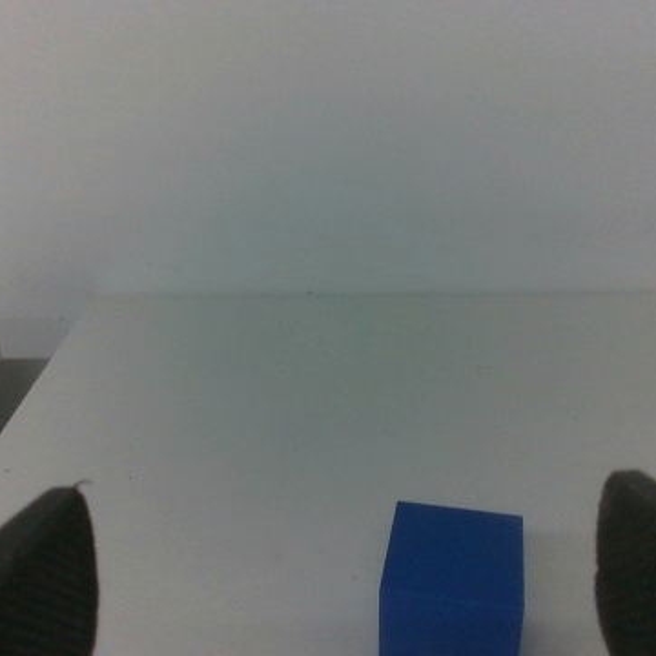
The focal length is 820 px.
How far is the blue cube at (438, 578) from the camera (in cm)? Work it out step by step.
Actual span ~ 5.0 cm
Opposite edges: (381, 578), (523, 578)
Span in pixels = 523 - 381 = 142 px
Distance = focal length * actual span / span in pixels = 820 * 5.0 / 142 = 28.9 cm
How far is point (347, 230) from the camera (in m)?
0.616
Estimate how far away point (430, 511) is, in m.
0.327
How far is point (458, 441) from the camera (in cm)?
46.2
